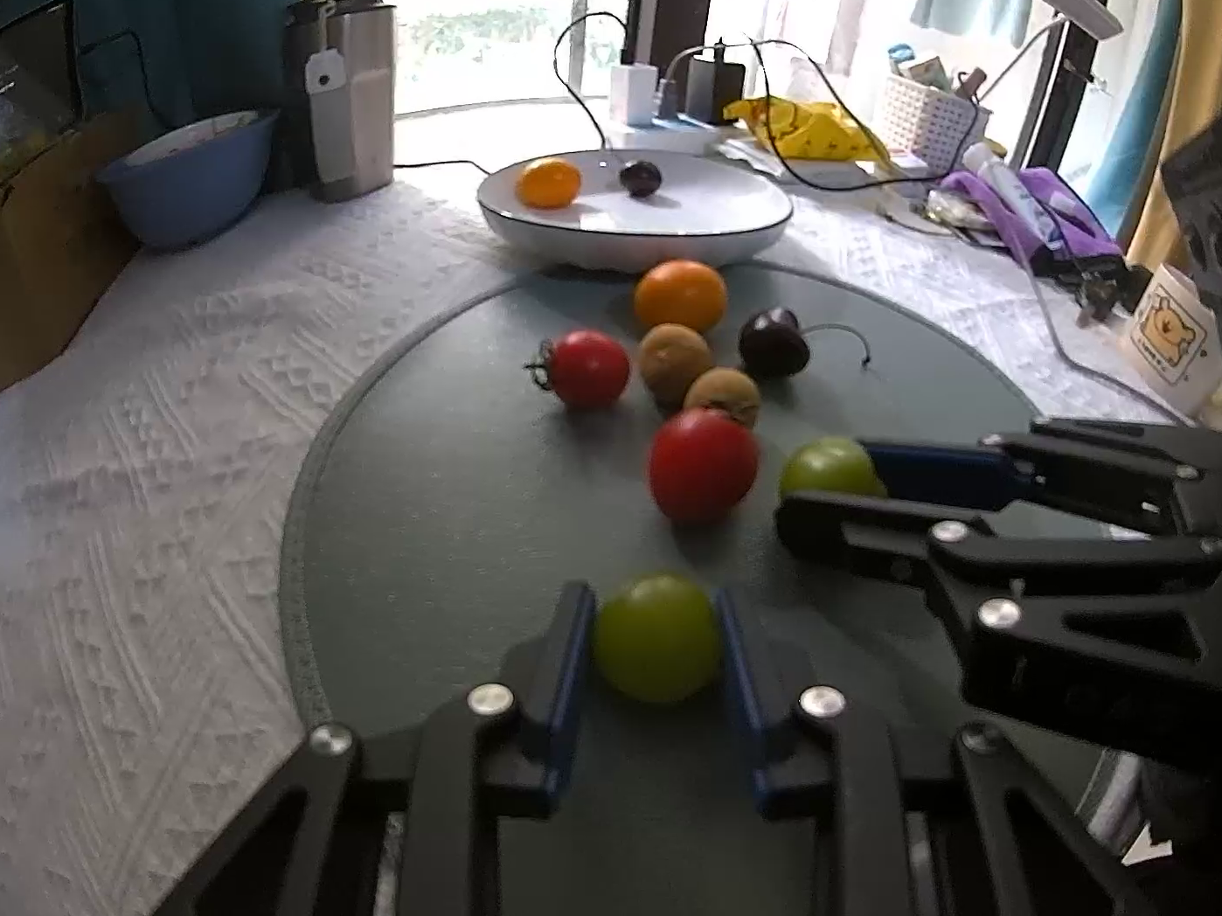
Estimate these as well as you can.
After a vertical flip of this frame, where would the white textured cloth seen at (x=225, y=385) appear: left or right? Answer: left
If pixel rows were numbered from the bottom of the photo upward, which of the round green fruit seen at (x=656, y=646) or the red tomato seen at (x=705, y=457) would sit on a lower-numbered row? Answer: the round green fruit
